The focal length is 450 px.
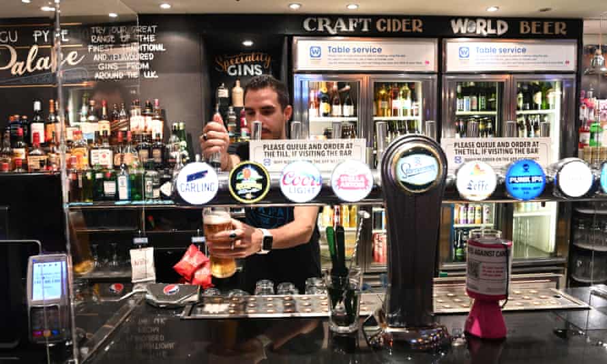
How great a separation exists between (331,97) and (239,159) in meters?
2.94

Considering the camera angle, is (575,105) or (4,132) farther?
(575,105)

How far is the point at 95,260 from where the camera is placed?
53.3 inches

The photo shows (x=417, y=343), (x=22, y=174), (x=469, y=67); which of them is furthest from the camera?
(x=469, y=67)

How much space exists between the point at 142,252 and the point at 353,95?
2.90 metres

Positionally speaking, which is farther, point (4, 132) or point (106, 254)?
point (4, 132)

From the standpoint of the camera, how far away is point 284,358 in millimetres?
1002

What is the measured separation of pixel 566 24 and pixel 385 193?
3954 mm

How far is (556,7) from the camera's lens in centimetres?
368

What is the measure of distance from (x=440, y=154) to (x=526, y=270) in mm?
3625

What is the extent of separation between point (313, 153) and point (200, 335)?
53 centimetres

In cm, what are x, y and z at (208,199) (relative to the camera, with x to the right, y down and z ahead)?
(-22, 4, 105)

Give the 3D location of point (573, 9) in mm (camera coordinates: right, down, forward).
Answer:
(2259, -1442, 3766)

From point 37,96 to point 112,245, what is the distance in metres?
2.97

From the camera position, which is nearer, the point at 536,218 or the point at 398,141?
the point at 398,141

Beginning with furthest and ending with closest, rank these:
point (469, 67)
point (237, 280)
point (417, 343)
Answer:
point (469, 67)
point (237, 280)
point (417, 343)

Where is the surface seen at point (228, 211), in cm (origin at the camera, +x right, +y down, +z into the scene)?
(-21, 8, 124)

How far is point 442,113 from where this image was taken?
154 inches

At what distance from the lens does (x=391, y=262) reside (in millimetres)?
1081

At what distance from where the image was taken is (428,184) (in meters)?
1.05

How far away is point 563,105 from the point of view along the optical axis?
4043mm

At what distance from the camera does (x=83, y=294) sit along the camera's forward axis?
47.0 inches

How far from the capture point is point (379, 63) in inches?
150
